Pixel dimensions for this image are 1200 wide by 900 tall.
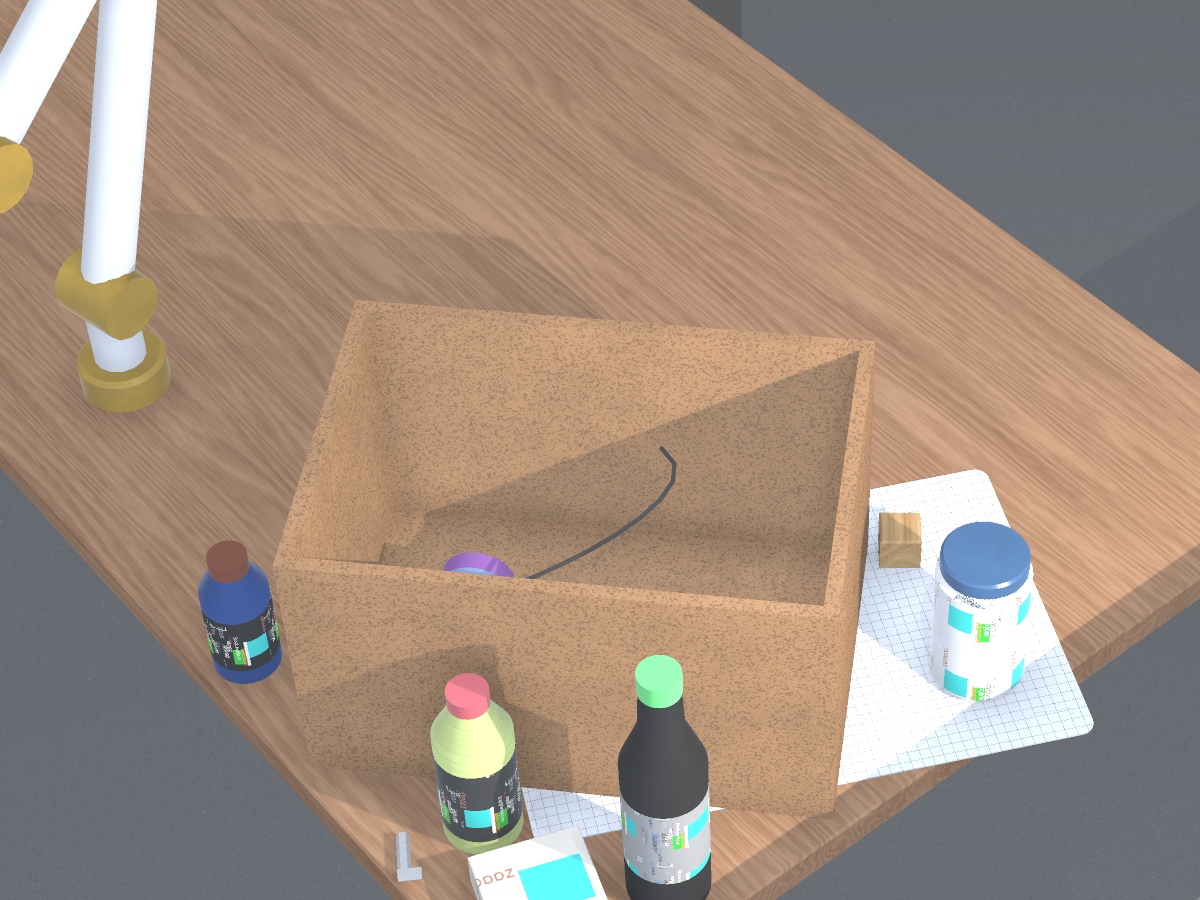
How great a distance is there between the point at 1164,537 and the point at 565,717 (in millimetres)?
515

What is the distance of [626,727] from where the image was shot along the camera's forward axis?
1.987m

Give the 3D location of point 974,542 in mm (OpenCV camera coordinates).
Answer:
(265, 65, 2027)

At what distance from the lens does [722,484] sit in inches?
85.09

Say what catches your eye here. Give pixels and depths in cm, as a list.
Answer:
- bottle [238, 615]: 207.9 cm

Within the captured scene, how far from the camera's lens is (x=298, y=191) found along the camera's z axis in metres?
2.514

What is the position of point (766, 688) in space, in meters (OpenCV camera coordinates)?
(0.112, 0.161, 1.930)

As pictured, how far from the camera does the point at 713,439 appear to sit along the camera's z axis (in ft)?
6.978

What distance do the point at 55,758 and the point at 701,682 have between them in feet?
3.706

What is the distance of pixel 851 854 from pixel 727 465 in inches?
28.64

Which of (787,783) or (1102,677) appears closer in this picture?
(787,783)

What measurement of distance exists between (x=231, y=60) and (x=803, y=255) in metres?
0.589

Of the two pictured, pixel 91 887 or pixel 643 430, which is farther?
pixel 91 887

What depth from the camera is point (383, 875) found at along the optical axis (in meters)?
2.019

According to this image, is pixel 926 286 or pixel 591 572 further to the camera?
pixel 926 286

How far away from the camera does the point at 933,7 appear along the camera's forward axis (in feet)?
11.923

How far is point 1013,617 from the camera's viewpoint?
2.025 metres

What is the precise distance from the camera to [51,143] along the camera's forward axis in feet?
8.444
